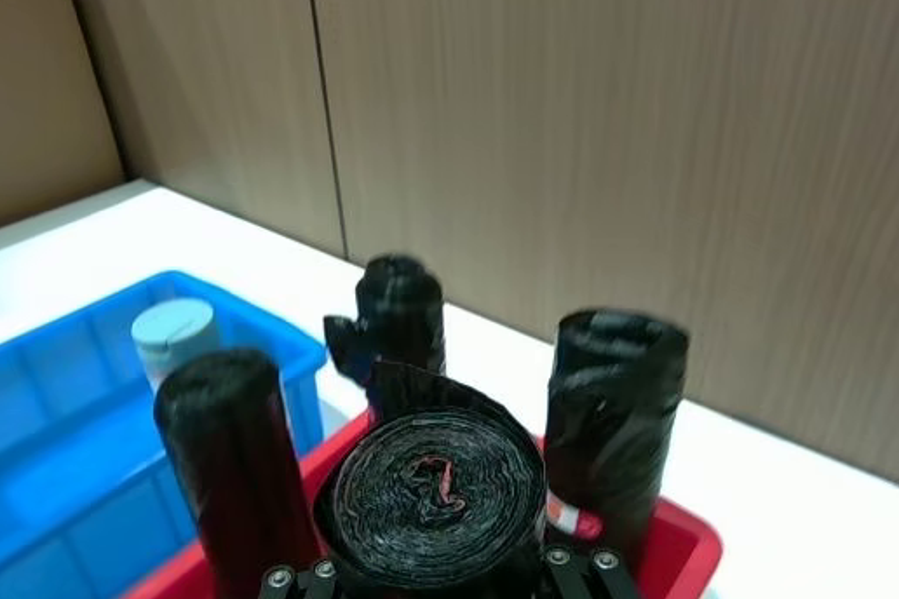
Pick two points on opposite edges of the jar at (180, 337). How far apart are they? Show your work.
True size ≈ 4.9 cm
Edges: (138, 354), (217, 323)
Size in pixels = √((217 - 138)² + (354 - 323)²) = 85 px
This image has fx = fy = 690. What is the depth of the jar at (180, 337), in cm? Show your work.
Depth = focal length × true size / size in pixels = 690 × 4.9 / 85 = 39.8 cm
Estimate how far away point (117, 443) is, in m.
0.45
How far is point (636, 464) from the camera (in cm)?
24.0
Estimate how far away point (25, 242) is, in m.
0.72
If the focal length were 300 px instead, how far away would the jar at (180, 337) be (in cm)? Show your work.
Depth = focal length × true size / size in pixels = 300 × 4.9 / 85 = 17.3 cm
